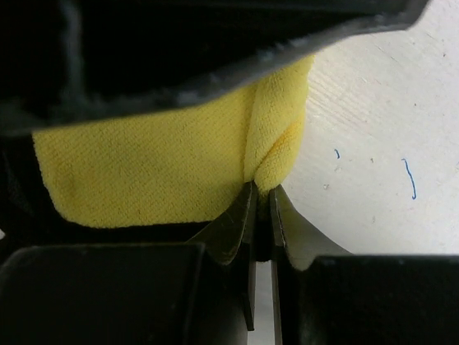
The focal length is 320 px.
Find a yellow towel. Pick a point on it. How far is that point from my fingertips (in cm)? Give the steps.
Where the fingertips would meet: at (263, 191), depth: about 14.9 cm
Yellow towel: at (176, 165), depth: about 13.8 cm
Forward = object depth - fingertip depth = 13.8 - 14.9 = -1.1 cm
Right of the fingertips: about -3.7 cm
Down from the fingertips: about -1.2 cm
Straight-line distance = sqrt(forward^2 + right^2 + down^2) = sqrt((-1.1)^2 + (-3.7)^2 + (-1.2)^2) = 4.0 cm
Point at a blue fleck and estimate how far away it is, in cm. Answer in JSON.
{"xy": [414, 197], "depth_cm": 17.6}
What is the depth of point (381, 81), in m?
0.164
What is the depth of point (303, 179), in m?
0.163
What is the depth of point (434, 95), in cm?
17.0
